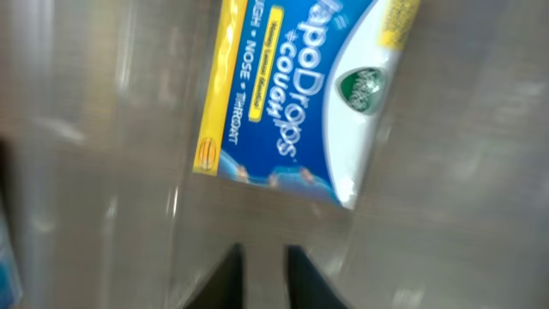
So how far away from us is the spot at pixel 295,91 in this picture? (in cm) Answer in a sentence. The distance from the camera to the spot at pixel 295,91 comes out to 12.2 cm.
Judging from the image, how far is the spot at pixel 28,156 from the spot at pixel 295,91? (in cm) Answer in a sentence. As the crow flies, the spot at pixel 28,156 to the spot at pixel 295,91 is 17.2 cm.
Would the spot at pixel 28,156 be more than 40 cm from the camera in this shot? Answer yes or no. No.
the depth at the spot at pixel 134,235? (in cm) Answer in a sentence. The depth of the spot at pixel 134,235 is 18.3 cm.
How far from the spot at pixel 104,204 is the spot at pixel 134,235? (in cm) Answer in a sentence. The actual distance between the spot at pixel 134,235 and the spot at pixel 104,204 is close to 2.8 cm.
